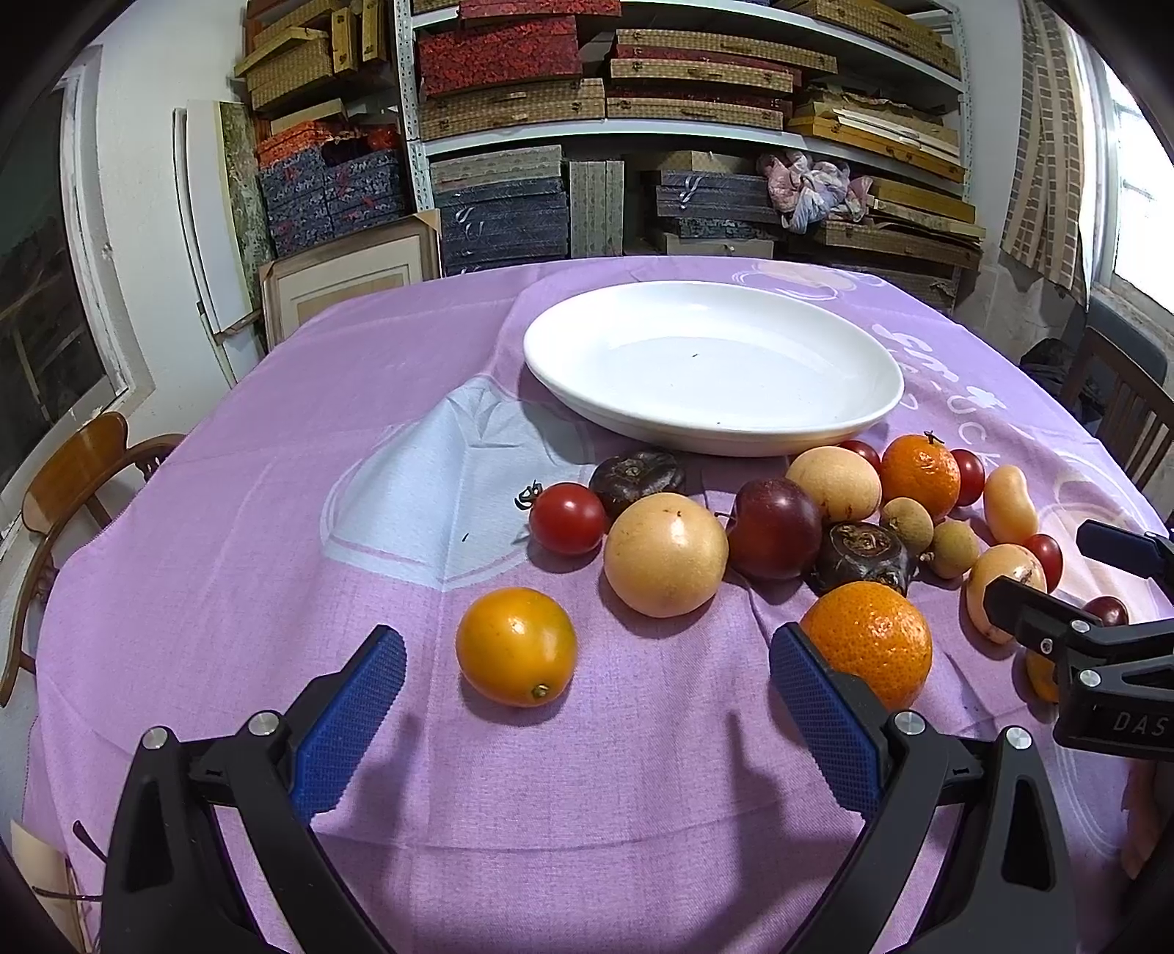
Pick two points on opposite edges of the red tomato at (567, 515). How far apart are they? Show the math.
True span ≈ 2.9 cm
Opposite edges: (567, 482), (567, 555)
Apparent span = 555 - 482 = 73 px
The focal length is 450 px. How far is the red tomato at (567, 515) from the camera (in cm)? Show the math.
Distance = focal length * true span / apparent span = 450 * 2.9 / 73 = 17.9 cm
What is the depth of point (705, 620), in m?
0.160
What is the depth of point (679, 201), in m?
1.113
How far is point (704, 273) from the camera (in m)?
0.544
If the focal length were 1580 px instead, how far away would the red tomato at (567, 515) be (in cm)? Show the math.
Distance = focal length * true span / apparent span = 1580 * 2.9 / 73 = 62.8 cm
